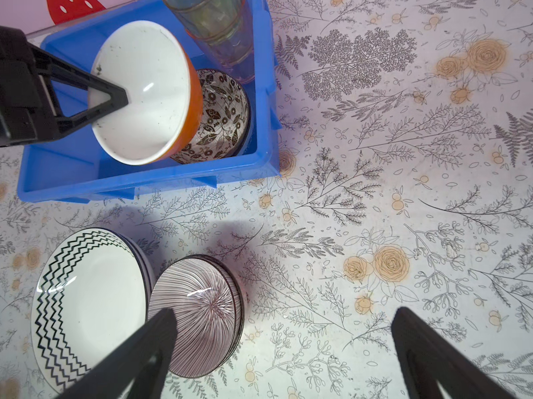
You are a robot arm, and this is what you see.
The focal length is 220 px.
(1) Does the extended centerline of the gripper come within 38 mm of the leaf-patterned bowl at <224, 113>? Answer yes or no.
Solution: No
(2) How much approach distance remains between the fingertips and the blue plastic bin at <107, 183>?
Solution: The forward distance from the fingertips along the gripper's axis to the blue plastic bin at <107, 183> is 184 mm.
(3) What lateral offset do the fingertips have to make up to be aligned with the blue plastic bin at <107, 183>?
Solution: The left-right offset of the blue plastic bin at <107, 183> with respect to the end effector is 207 mm to the left.
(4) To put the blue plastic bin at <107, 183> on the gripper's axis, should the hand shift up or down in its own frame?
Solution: In gripper coordinates, pointing straight at the blue plastic bin at <107, 183> requires the gripper to move down.
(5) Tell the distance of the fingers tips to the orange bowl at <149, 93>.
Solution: The gap between the jaw tips and the orange bowl at <149, 93> is about 258 mm.
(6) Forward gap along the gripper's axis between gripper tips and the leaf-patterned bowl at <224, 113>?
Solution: Only counting the approach direction, the leaf-patterned bowl at <224, 113> is forward of the fingertip plane by 268 mm.
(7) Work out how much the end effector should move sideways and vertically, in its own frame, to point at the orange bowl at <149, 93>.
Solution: Aligning the claw with the orange bowl at <149, 93> in gripper coordinates takes 143 mm to the left and 69 mm up.
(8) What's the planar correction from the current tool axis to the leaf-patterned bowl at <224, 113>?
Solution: The in-plane displacement from the gripper axis to the leaf-patterned bowl at <224, 113> amounts to 81 mm to the left and 40 mm up.
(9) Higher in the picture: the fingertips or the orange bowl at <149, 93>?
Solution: In the picture, the orange bowl at <149, 93> appears higher than the fingertips.
